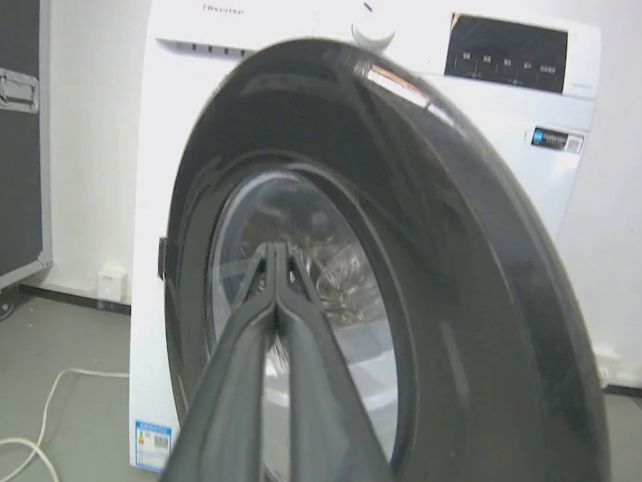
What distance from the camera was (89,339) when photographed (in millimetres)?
945

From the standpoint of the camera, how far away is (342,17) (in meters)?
0.417

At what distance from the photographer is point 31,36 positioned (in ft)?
2.777

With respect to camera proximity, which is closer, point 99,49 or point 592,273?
point 99,49

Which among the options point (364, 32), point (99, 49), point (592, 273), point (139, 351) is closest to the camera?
point (364, 32)

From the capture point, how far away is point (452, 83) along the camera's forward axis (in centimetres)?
43.4

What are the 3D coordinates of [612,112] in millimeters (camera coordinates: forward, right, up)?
(953, 817, 360)

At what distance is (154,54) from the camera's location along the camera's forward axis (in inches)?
16.26

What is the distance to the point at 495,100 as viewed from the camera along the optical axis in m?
0.436

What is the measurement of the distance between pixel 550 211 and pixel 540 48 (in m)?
0.210

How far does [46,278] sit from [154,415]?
90.2cm

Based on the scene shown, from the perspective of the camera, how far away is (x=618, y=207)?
102.1 cm

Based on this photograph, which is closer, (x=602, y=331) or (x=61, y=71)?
(x=61, y=71)

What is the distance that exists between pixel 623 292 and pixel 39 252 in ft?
6.286

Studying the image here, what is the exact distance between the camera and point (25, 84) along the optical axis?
85.2 cm

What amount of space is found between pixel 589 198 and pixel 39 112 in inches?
67.37

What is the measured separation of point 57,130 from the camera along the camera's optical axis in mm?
961

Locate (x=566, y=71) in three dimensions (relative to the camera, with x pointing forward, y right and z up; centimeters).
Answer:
(42.8, 31.1, 21.5)

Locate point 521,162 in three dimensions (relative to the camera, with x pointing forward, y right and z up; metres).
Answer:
(0.451, 0.262, 0.104)

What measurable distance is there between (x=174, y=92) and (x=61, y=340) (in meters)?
0.927

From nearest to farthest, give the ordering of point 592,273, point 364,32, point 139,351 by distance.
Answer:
point 364,32, point 139,351, point 592,273

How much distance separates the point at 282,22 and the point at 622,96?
104.2cm
